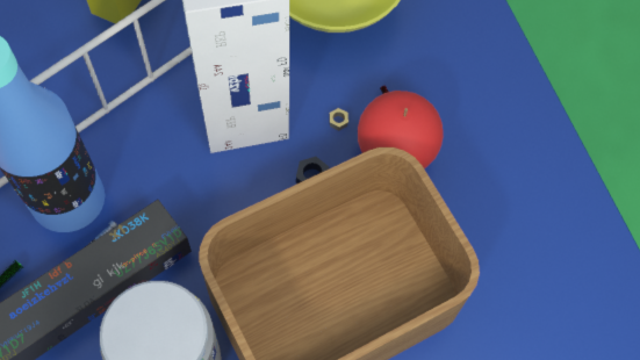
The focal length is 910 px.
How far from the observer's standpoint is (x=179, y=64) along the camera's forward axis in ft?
2.709

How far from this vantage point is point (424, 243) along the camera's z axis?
2.503 feet

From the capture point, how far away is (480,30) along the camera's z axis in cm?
85.1

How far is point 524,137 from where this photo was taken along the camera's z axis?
0.808m

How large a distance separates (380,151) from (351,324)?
141 mm

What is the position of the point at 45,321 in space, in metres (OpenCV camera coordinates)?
(-0.203, 0.104, 0.696)

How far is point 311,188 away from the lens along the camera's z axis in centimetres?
70.5

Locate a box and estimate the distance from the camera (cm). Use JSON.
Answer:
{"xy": [236, 27], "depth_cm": 62.1}

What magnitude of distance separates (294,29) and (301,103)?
3.07 inches

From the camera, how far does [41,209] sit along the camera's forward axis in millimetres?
715

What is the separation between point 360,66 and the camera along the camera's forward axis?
0.831m

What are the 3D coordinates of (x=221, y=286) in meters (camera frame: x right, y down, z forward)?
(-0.079, 0.085, 0.743)

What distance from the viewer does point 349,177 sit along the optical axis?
0.724 meters
